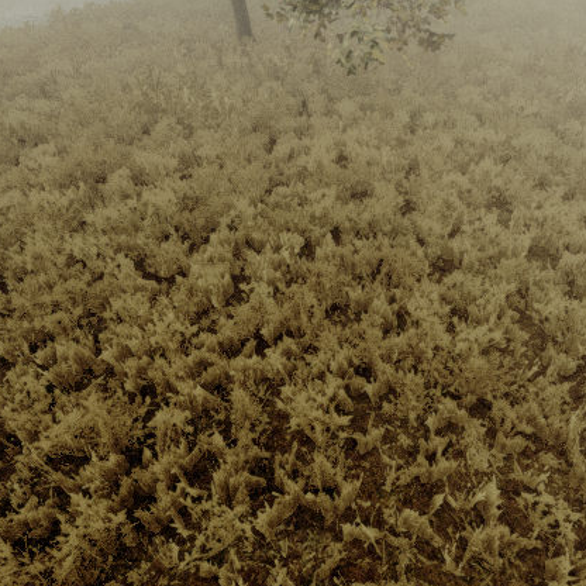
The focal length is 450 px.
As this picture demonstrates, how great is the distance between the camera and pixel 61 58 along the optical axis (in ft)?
36.8

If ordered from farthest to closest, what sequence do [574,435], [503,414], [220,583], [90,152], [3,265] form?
[90,152] → [3,265] → [503,414] → [574,435] → [220,583]

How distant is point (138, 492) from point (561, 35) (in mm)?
13456

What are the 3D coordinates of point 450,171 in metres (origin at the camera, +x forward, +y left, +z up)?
(7.01, -2.59, 2.01)

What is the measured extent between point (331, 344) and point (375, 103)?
5503 millimetres

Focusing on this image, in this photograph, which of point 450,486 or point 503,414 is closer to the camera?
point 450,486

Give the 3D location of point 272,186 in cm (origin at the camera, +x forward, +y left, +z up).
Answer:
(734, 30, 176)

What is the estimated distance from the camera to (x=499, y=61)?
10013mm

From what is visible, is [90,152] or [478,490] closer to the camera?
[478,490]

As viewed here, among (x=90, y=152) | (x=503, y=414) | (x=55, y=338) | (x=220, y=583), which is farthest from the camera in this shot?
(x=90, y=152)

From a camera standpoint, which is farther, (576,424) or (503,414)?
(503,414)

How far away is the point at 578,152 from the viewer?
6.70 meters

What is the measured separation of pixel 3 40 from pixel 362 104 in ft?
34.2

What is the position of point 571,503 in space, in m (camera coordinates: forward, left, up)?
(3.60, -2.29, -1.71)

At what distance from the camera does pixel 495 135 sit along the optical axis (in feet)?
22.0

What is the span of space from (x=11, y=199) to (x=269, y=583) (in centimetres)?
629

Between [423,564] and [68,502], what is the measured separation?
293 centimetres

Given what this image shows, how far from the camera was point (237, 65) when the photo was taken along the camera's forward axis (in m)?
10.3

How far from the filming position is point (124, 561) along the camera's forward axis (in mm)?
3771

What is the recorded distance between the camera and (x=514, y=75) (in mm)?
8970

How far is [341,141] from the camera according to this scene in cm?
775

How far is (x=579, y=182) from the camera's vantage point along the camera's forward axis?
6.21 meters

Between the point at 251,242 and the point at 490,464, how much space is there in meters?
3.91
